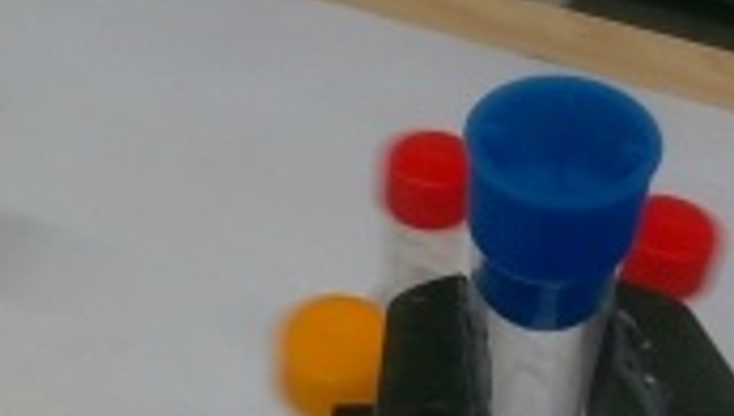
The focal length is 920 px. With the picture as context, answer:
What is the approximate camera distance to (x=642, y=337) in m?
0.088

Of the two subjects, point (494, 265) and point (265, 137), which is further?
point (265, 137)

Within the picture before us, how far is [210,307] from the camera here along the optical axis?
12.70 inches

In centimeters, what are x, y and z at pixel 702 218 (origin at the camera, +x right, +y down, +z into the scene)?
(6.3, 0.2, 16.9)

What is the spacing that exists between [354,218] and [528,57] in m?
0.187

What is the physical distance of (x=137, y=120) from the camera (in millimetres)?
405

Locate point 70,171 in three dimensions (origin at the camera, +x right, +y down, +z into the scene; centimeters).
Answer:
(-11.6, -1.3, 37.5)

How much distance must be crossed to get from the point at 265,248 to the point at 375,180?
0.060m

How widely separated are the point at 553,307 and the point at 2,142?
0.350m

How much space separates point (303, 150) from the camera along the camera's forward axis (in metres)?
0.394

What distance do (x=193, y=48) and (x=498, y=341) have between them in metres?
0.386

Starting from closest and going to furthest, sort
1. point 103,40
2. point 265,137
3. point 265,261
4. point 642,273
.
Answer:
1. point 642,273
2. point 265,261
3. point 265,137
4. point 103,40

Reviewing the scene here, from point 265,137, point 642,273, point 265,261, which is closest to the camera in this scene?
point 642,273

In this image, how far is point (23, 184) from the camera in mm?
368

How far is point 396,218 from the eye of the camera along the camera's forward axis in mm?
185

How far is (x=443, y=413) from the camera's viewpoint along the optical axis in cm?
7.5

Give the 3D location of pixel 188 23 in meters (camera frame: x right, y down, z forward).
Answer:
(-0.085, -0.088, 0.468)

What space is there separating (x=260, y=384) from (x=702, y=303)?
16.5 cm

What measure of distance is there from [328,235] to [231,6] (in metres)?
0.177

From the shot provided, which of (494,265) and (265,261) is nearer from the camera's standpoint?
(494,265)

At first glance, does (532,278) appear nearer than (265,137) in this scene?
Yes

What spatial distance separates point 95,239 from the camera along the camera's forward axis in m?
0.346

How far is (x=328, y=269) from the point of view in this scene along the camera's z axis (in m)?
0.341
